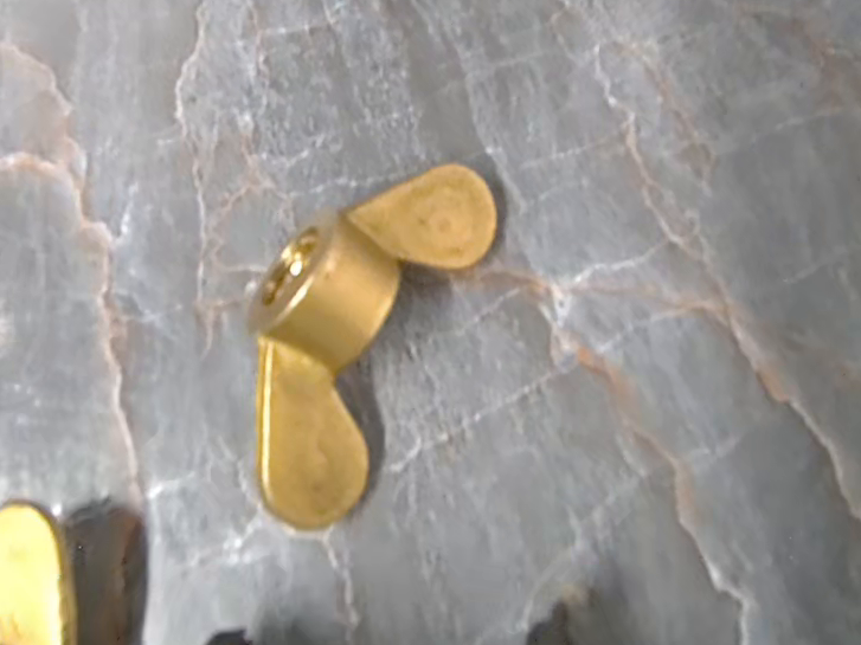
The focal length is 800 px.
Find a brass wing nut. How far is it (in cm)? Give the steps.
Position in the image: (333, 278)
Edge pixels: (260, 486), (422, 174)
Apparent span = sqrt((422 - 260)^2 + (486 - 174)^2) = 352 px
Real span ≈ 4.2 cm
Distance = focal length * real span / apparent span = 800 * 4.2 / 352 = 9.5 cm
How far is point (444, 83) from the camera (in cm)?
12.1
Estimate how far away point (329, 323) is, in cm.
9.6
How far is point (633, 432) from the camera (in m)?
0.104
